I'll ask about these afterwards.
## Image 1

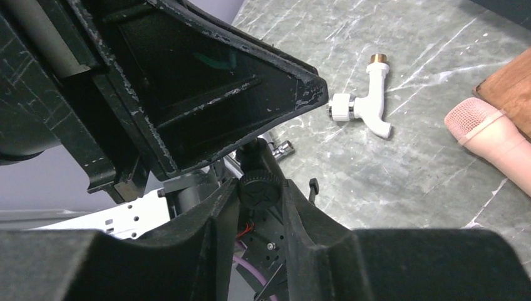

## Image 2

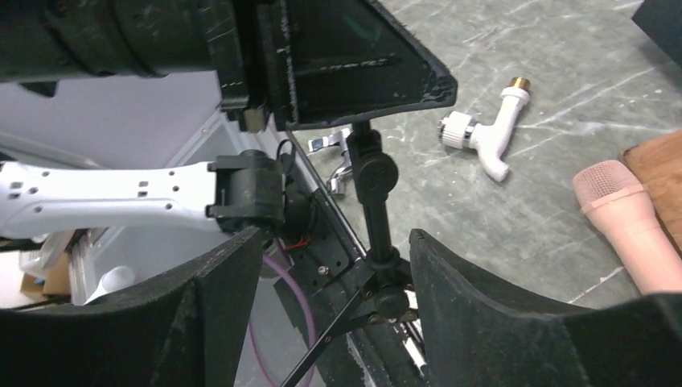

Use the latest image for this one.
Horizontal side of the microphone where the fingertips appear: left
